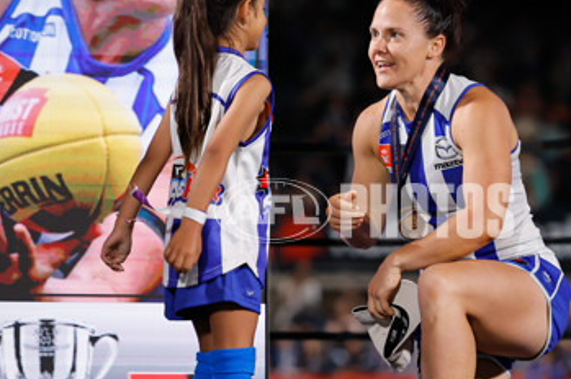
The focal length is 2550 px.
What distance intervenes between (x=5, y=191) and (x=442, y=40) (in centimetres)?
198

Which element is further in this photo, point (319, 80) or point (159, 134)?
point (319, 80)

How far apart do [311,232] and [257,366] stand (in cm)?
164

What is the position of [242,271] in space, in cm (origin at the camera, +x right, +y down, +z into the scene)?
(-11, 22, 676)

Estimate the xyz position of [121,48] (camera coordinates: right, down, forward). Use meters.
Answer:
(-0.57, -0.49, 8.85)

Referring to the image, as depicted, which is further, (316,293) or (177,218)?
(316,293)

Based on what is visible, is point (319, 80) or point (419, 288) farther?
point (319, 80)

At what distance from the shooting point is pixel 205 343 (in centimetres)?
699

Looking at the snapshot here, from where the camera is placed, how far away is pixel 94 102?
8.78 metres

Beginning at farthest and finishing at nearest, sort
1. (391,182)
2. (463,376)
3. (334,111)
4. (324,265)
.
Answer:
(334,111) → (324,265) → (391,182) → (463,376)

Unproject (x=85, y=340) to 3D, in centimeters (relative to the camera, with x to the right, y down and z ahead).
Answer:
(-68, 52, 869)

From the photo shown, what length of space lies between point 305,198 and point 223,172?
2.40 meters

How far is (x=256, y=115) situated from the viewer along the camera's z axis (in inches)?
270

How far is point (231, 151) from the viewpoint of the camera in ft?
21.9

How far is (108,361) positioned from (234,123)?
2.19 m

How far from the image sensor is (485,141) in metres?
6.91

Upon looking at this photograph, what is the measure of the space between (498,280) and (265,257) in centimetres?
64

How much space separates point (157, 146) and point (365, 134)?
0.71 metres

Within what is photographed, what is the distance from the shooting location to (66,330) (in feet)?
28.5

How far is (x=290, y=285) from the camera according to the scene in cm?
2253

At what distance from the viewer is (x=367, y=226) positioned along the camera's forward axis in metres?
7.44

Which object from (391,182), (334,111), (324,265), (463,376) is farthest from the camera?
(334,111)

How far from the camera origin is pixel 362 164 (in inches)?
305
